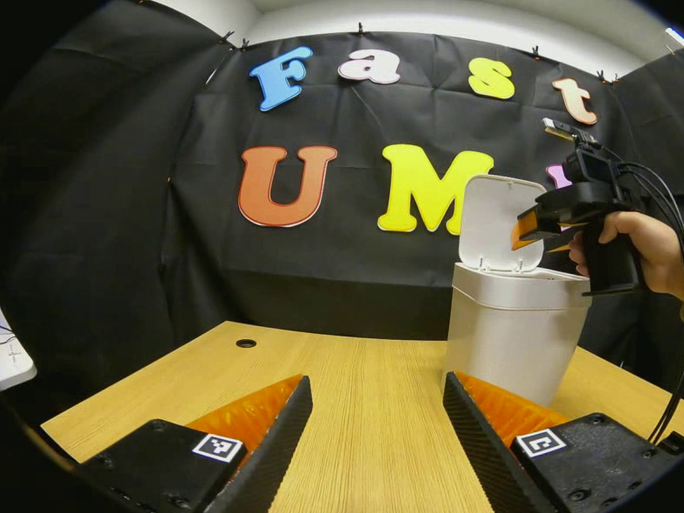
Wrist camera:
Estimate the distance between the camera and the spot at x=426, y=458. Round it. about 24 centimeters
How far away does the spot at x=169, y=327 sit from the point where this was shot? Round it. about 73 centimeters
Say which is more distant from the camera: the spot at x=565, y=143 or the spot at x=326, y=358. the spot at x=565, y=143
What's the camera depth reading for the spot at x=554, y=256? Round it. about 69 centimeters
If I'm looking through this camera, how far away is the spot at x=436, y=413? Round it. about 35 centimeters
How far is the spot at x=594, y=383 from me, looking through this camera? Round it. about 33 centimeters
